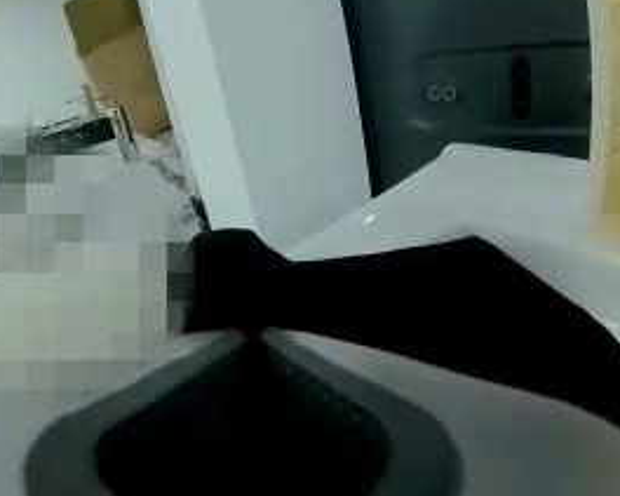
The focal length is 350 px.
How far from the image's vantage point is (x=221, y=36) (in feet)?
1.23

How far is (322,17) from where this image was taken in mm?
457

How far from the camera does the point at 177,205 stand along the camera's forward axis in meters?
0.74

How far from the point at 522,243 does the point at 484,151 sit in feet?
0.47

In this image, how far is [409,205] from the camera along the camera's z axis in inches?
13.77

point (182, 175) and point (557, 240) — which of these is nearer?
point (557, 240)

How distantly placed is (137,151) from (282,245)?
0.52 meters

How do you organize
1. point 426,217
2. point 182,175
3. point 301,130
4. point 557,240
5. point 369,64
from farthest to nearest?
point 182,175
point 369,64
point 301,130
point 426,217
point 557,240

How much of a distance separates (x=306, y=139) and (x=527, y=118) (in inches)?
12.78

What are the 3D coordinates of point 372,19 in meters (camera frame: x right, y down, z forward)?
(0.116, -0.371, 0.512)

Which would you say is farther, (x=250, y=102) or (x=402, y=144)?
(x=402, y=144)

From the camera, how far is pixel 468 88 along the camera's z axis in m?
0.48

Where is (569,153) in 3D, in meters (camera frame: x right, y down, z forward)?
(0.372, -0.113, 0.446)

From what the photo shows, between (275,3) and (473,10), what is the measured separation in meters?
0.28

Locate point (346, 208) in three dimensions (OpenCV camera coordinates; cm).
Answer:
(6.4, -6.8, 61.9)

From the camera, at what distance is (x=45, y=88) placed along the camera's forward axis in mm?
2648

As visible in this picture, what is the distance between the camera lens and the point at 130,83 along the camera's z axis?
131.1 cm

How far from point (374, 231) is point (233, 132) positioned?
0.766 feet

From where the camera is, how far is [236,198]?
1.706 ft

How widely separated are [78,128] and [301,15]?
4.176 ft

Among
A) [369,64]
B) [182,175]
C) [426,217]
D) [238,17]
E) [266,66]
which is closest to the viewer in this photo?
[426,217]

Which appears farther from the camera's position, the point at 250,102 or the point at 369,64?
the point at 369,64

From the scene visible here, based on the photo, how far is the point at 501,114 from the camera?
471mm
